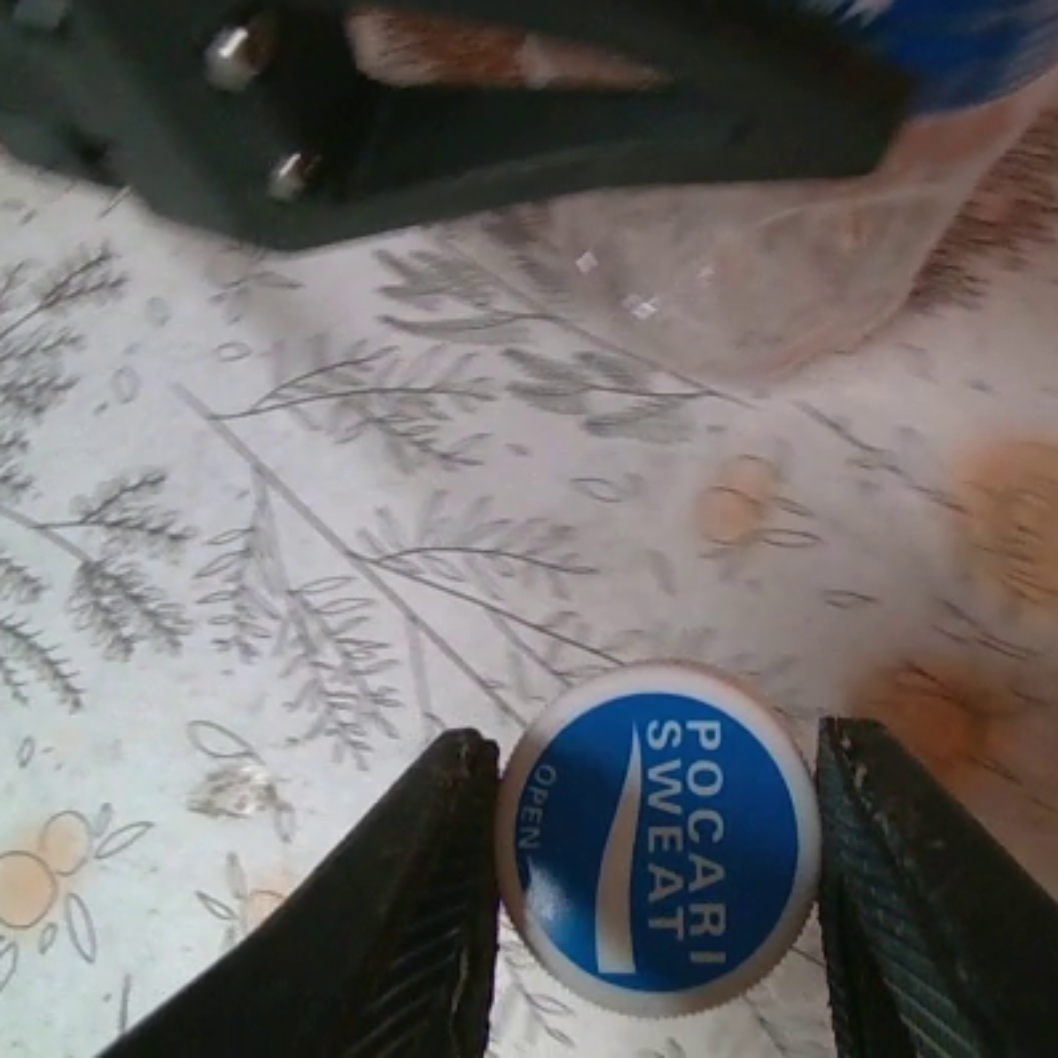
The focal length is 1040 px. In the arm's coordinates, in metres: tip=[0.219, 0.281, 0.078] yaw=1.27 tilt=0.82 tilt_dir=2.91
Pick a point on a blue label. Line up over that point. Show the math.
Blue label: pixel (652, 820)
Spot straight below the gripper: (658, 776)
Gap right in the picture ≈ 0.000 m
Gap up in the picture ≈ -0.003 m
Picture right, in the arm's axes = (cos(yaw), sin(yaw)) = (cos(1.27), sin(1.27)) = (0.296, 0.955)
Picture up, in the arm's axes = (-sin(yaw), cos(yaw)) = (-0.955, 0.296)
Move = gap right × picture right + gap up × picture up = 0.000 × (0.296, 0.955) + (-0.003) × (-0.955, 0.296) = (0.003, -0.001) m
Target = tip + move = (0.219, 0.281) + (0.003, -0.001) = (0.222, 0.280) m
Distance to move = √(0.003² + (-0.001)²) = 0.003 m
Lined up already (within 0.02 m)? 0.003 < 0.02, so yes
